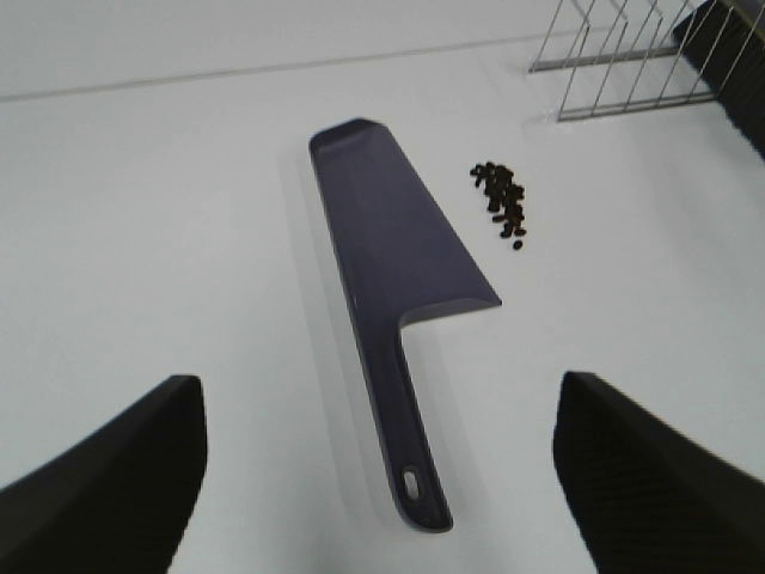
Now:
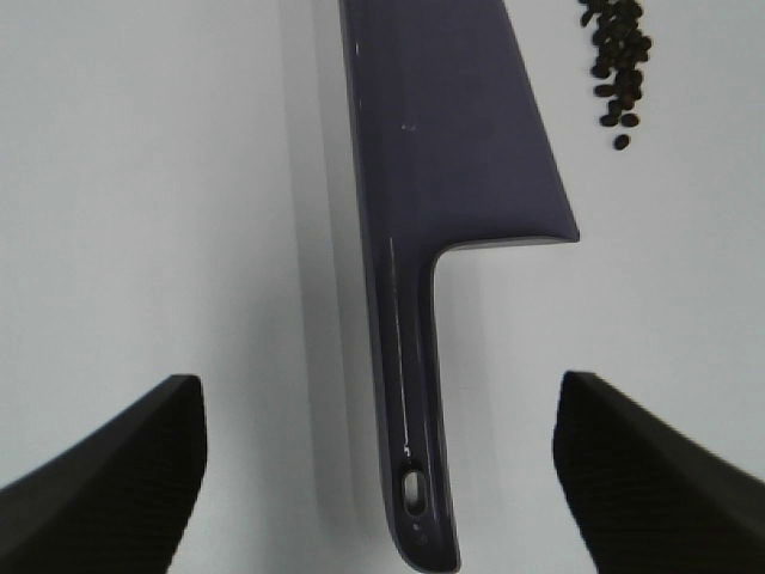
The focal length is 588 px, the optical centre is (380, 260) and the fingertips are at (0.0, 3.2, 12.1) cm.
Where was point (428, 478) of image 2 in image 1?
[422, 471]
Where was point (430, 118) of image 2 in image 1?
[387, 248]
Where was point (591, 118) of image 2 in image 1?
[493, 235]
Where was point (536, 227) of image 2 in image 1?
[467, 295]
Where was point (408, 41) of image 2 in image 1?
[365, 208]
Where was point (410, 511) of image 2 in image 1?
[412, 495]
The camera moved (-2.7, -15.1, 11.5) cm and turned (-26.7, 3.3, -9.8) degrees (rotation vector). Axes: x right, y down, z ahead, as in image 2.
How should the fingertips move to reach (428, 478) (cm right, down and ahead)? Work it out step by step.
Match in image 1: (422, 471)
Lens distortion: small
Corrected for the turn = (422, 471) rotated by (26.7, -3.3, 9.8) degrees = (375, 190)
Disparity in y = 190 − 478 = -288 px
Pixels from centre = 190 − 260 = -70 px
Depth = (focal length × move down − pixels from centre × move ahead) ÷ disparity = (588 × (-15.1) − (-70) × 11.5) ÷ (-288) = (-8878.8 − (-805)) ÷ (-288) = -8073.8 ÷ (-288) = 28.0 cm
Right of the camera = (x − centre x) × depth ÷ focal length = (428 − 380) × 28.0 ÷ 588 = 2.3 cm
Down from the camera = (y − centre y) × depth ÷ focal length = (478 − 260) × 28.0 ÷ 588 = 10.4 cm
Offset = (right, down, depth) − fingertips = (2.3, 10.4, 28.0) − (0.0, 3.2, 12.1) = (2.3, 7.2, 15.9) cm
Would the fingertips close on that exact spot? no
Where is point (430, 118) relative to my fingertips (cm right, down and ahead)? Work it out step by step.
Match in image 1: (387, 248)
Lens distortion: small
Corrected for the turn = (387, 248) rotated by (26.7, -3.3, 9.8) degrees = (379, -51)
Disparity in y = -51 − 118 = -169 px
Pixels from centre = -51 − 260 = -311 px
Depth = (focal length × move down − pixels from centre × move ahead) ÷ disparity = (588 × (-15.1) − (-311) × 11.5) ÷ (-169) = (-8878.8 − (-3576.5)) ÷ (-169) = -5302.3 ÷ (-169) = 31.4 cm
Right of the camera = (x − centre x) × depth ÷ focal length = (430 − 380) × 31.4 ÷ 588 = 2.7 cm
Down from the camera = (y − centre y) × depth ÷ focal length = (118 − 260) × 31.4 ÷ 588 = -7.6 cm
Offset = (right, down, depth) − fingertips = (2.7, -7.6, 31.4) − (0.0, 3.2, 12.1) = (2.7, -10.8, 19.3) cm
Would the fingertips close on that exact spot? no
